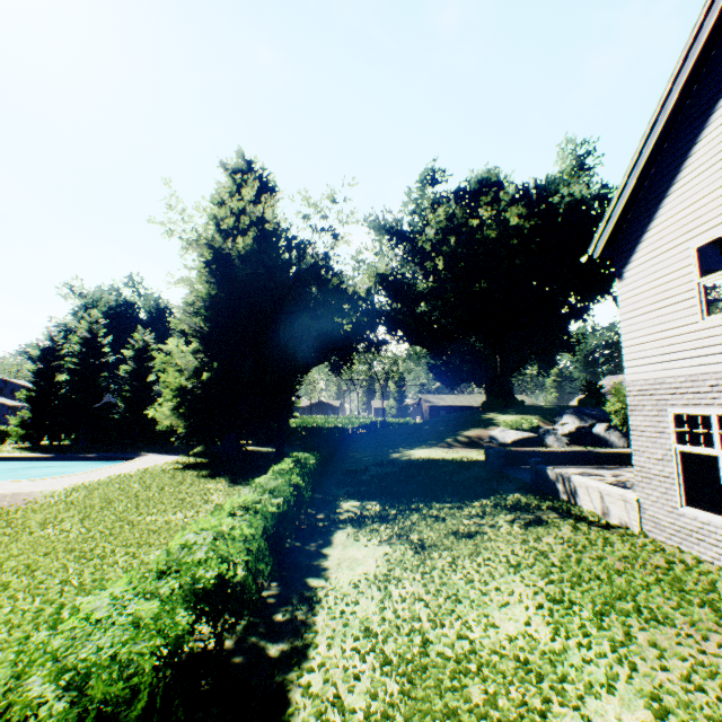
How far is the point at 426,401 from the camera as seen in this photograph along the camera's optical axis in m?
70.2

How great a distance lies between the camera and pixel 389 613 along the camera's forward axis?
6.24m

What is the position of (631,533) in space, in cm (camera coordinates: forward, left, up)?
(820, -613, -391)

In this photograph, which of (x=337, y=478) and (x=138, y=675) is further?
(x=337, y=478)

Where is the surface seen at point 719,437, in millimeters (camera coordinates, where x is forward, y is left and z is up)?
(6578, -6527, -1388)

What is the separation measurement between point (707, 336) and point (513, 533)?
5887 mm

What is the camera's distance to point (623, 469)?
17.1m

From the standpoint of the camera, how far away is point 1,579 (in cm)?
804

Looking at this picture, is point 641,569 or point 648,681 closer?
point 648,681

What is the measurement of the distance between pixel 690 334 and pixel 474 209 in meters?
41.4

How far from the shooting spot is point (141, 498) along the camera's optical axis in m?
15.4

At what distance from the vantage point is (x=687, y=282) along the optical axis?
7211mm

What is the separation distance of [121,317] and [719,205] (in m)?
66.0

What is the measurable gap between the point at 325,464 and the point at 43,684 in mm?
18138

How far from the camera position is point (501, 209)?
37719 millimetres

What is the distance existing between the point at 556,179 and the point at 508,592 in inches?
1649

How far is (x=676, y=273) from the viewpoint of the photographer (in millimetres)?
7469

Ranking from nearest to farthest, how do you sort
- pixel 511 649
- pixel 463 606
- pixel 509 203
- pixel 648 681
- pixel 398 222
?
pixel 648 681, pixel 511 649, pixel 463 606, pixel 509 203, pixel 398 222

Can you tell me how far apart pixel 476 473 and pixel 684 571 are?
11.0m

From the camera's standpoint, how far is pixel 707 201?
6801mm

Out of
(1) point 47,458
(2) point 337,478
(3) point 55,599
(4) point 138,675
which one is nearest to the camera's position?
(4) point 138,675

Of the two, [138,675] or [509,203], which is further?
[509,203]

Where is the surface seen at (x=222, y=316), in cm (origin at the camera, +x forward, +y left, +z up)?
(2675, 1024, 330)
